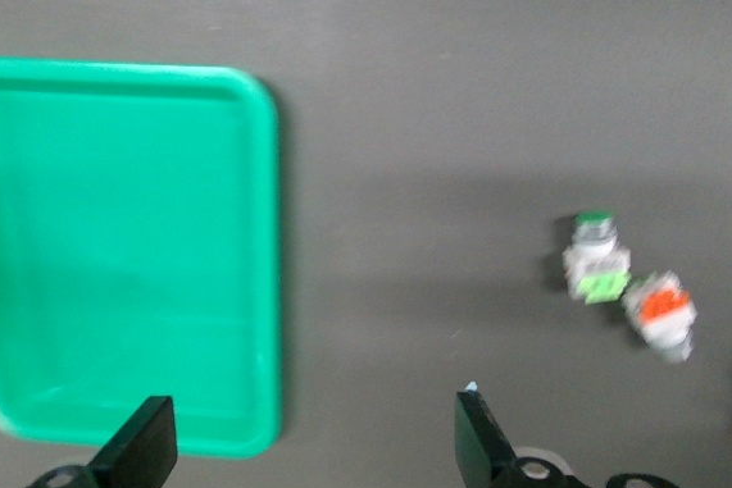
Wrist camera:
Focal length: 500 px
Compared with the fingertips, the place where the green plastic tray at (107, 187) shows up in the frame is higher.
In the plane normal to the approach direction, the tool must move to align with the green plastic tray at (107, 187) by 7.3 inches to the left and 3.3 inches up.
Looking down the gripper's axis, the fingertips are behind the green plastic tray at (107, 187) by 9.7 inches.
